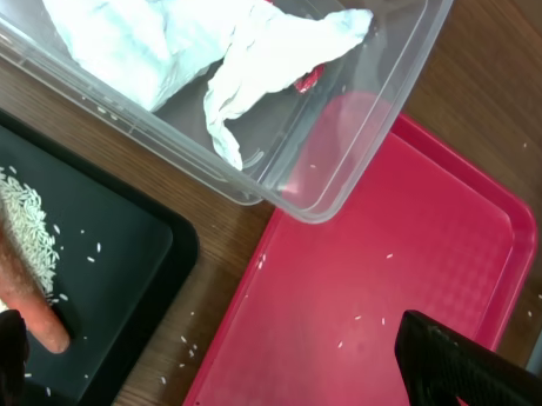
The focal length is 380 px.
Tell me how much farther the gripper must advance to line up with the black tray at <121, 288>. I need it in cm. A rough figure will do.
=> 16 cm.
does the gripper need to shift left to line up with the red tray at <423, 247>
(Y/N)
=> N
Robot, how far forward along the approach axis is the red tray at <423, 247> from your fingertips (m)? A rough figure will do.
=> 0.24 m along the approach axis.
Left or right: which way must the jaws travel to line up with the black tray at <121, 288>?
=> Left, judging by the image.
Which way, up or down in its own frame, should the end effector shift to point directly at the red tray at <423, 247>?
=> In the gripper frame, the vertical direction toward the red tray at <423, 247> is down.
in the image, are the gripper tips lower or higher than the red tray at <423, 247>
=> The gripper tips are lower in the image.
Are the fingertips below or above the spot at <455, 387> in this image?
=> The fingertips appear above the spot at <455, 387> in the image.
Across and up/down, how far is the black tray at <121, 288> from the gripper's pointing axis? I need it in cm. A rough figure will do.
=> It's 7 cm left and 12 cm down in the gripper's frame.
